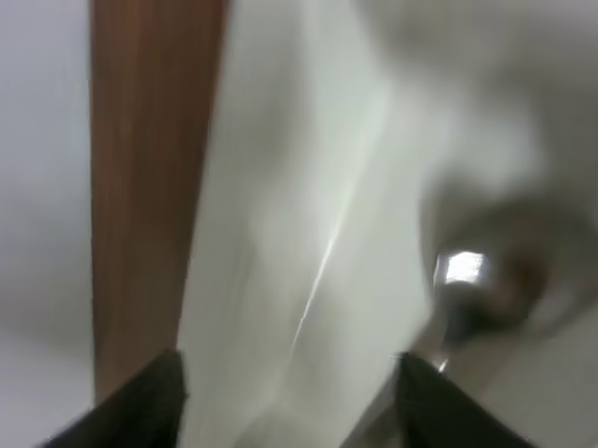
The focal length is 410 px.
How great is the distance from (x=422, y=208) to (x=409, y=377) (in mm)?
63

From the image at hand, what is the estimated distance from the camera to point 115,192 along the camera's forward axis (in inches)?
8.69

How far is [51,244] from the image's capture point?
236mm

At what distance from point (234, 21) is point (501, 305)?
0.139m

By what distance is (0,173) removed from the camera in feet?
0.630

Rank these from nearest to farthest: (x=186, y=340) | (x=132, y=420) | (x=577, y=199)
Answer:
(x=132, y=420), (x=577, y=199), (x=186, y=340)

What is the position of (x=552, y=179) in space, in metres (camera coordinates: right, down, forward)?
(0.067, -0.012, 0.109)

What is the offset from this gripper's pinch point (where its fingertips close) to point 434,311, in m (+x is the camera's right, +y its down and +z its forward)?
(0.051, -0.004, 0.049)

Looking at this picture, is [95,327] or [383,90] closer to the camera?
[383,90]

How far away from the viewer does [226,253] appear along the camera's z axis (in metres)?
0.205

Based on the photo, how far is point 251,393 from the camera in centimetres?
23.0

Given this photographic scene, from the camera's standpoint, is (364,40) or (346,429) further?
(346,429)

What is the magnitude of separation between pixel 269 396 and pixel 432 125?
17.1 centimetres

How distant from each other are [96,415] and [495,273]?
113 millimetres

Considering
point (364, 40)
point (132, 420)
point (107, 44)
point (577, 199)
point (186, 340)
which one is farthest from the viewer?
point (186, 340)

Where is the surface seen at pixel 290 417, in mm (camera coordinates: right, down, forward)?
(-5, 105, 219)

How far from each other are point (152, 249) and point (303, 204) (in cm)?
11.1

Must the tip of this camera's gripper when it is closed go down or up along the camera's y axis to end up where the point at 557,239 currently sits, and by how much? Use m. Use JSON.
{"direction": "up", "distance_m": 0.030}

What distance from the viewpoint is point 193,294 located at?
225 mm

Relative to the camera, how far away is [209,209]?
200 mm

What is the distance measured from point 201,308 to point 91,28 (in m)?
0.153

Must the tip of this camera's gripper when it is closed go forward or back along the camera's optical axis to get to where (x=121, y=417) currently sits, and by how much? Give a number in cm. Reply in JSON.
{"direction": "back", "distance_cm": 3.3}

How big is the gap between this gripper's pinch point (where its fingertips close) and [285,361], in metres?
0.120

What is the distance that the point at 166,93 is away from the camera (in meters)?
0.182

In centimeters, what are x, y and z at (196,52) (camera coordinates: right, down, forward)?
(-4.3, -7.2, 16.8)

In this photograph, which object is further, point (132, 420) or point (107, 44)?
point (107, 44)

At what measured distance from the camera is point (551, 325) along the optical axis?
4.75 inches
